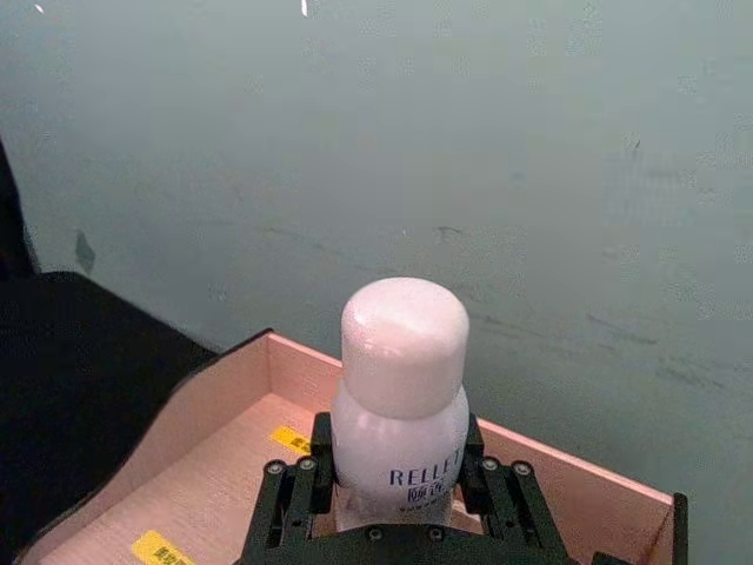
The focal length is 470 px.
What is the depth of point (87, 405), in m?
0.470
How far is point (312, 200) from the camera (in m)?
0.394
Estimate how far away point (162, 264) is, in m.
0.586
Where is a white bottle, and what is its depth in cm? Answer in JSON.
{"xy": [401, 403], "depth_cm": 11.7}
